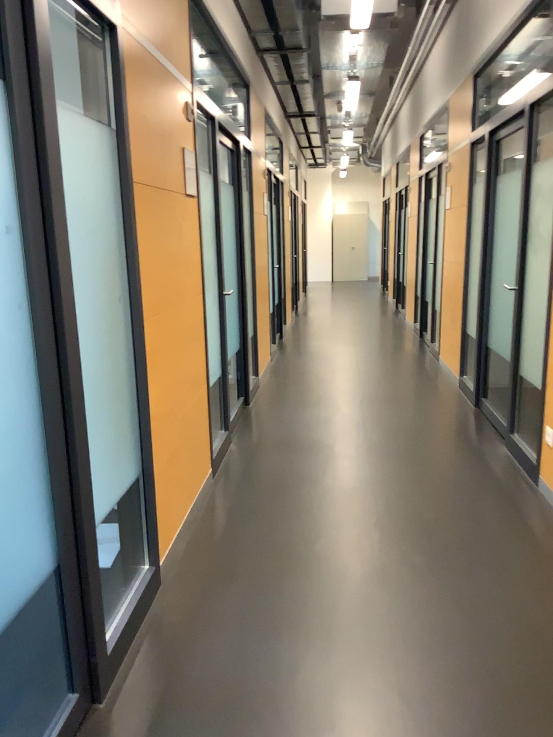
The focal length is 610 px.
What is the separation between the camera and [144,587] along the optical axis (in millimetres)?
2312

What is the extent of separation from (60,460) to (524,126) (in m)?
3.15

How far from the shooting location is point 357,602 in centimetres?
233

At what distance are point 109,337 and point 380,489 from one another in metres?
1.88

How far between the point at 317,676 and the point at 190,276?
1.78 meters

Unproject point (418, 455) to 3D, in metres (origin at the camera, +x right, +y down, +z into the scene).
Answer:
(0.88, 0.56, 3.84)

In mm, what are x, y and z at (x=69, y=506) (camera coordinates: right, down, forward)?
(-578, 389, 1695)

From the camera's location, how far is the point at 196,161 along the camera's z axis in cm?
321

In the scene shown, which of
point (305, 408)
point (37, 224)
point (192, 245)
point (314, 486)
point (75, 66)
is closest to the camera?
point (37, 224)

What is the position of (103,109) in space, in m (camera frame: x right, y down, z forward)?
(-0.59, -0.87, 2.06)

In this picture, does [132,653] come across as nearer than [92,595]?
No

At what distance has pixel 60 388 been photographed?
164cm

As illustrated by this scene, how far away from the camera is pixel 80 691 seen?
175 cm

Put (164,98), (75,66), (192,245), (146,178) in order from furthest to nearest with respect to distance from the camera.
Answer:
(192,245) > (164,98) > (146,178) > (75,66)

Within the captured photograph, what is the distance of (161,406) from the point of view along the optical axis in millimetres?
2490

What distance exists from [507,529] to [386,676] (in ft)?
3.95

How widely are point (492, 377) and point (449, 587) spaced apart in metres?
2.07

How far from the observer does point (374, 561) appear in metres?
2.62

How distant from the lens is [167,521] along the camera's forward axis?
2.58 meters

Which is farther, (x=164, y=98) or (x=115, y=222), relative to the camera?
(x=164, y=98)

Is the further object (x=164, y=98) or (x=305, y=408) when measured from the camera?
(x=305, y=408)

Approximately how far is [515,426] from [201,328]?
199 centimetres

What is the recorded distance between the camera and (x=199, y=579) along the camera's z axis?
253 centimetres
